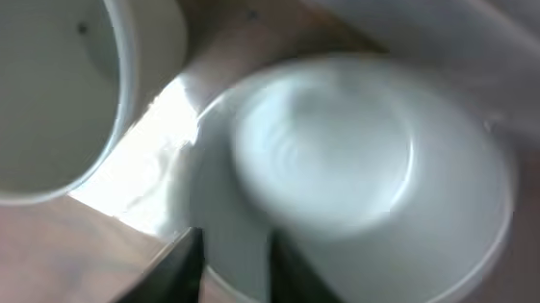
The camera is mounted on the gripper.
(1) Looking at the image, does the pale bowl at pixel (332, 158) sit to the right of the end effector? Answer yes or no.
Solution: yes
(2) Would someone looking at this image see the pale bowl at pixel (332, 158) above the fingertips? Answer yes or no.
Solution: yes
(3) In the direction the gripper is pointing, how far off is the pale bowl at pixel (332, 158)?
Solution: 6.6 cm
